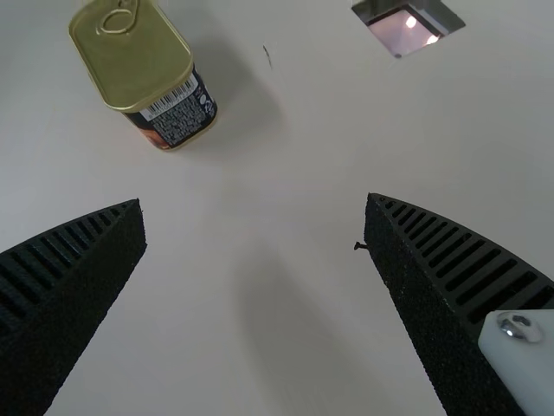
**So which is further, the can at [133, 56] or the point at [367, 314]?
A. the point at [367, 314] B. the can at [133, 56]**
B

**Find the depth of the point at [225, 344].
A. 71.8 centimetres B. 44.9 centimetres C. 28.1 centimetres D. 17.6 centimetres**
D

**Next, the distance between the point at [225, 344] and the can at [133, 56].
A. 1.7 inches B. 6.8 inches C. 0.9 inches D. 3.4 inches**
B

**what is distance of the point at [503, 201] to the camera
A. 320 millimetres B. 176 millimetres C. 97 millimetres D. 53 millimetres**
B

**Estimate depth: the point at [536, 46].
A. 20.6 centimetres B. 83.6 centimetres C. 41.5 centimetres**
A

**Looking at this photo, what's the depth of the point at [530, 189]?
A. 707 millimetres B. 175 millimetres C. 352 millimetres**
B

